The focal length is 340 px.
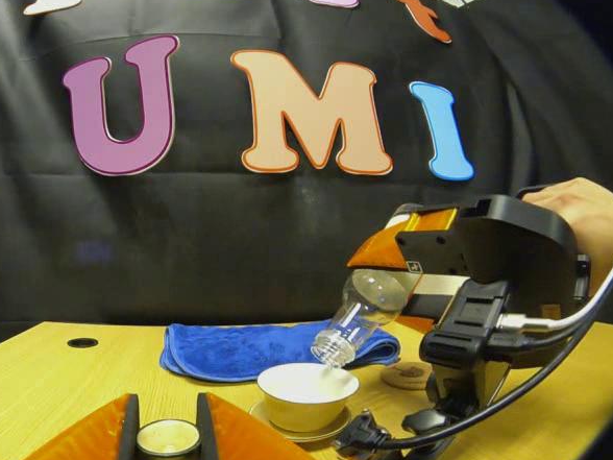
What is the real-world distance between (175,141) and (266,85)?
227 mm

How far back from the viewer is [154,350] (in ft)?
1.450

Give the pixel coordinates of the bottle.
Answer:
(361, 314)

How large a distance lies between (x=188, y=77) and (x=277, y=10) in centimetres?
33.4

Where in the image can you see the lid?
(168, 439)

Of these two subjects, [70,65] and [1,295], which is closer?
[1,295]

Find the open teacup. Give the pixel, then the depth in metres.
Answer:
(307, 393), 0.235 metres

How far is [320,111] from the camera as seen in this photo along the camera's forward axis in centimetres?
66.3

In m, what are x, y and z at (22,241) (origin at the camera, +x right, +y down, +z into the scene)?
(-0.544, 0.018, 0.485)

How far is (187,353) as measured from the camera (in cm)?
38.4

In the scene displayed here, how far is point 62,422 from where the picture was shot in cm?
18.6

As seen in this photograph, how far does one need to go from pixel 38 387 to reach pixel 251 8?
918 mm

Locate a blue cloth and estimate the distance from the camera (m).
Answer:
(231,349), 0.406 m

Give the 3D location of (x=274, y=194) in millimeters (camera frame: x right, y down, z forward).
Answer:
(-59, -76, 643)

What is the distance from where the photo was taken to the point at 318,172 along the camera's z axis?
667 mm

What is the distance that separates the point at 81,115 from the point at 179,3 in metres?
0.401

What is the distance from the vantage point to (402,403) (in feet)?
1.003

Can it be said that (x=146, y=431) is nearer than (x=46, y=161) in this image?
Yes

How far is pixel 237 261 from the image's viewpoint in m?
0.641

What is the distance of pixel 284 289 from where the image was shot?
675 millimetres

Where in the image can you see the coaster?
(407,376)

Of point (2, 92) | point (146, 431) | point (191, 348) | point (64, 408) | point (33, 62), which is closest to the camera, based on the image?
point (146, 431)
